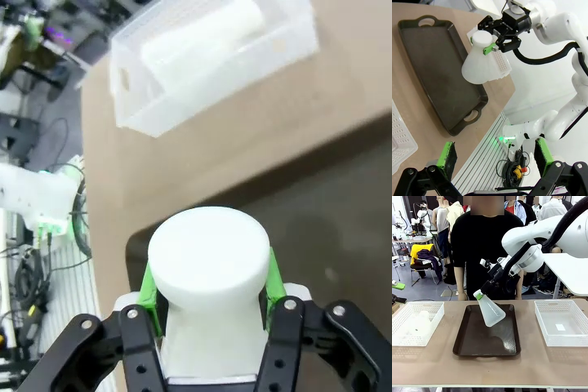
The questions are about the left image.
Along the viewing direction, how far away is pixel (84, 47) in cm? Leave out the unit. 254.9
Depth reading at the tray @ (371, 228) in cm? Leave out the unit. 25.1
Work out how far pixel (310, 338) is from the camera's viewpoint. Report lengths in cm. Leave out the unit. 9.6
